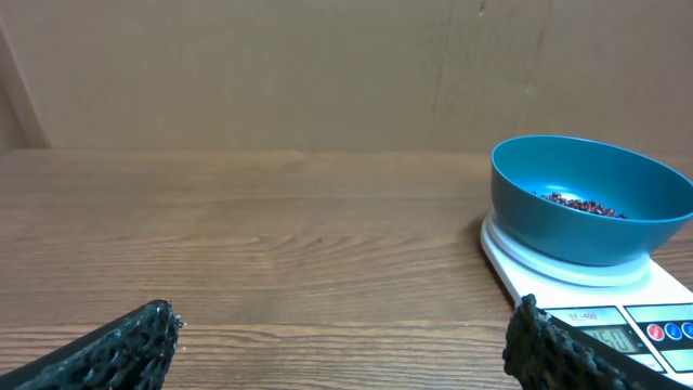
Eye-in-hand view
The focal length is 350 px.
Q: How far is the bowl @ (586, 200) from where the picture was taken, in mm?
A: Close to 385 mm.
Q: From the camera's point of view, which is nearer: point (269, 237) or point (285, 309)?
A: Point (285, 309), I think.
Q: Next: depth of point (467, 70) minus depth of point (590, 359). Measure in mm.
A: It's 493 mm deeper.
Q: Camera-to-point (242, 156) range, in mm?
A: Its depth is about 593 mm.
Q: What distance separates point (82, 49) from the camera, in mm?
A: About 532 mm.
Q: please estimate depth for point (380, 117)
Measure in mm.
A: The camera is 595 mm from point (380, 117).
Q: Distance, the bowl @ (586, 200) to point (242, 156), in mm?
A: Close to 493 mm.
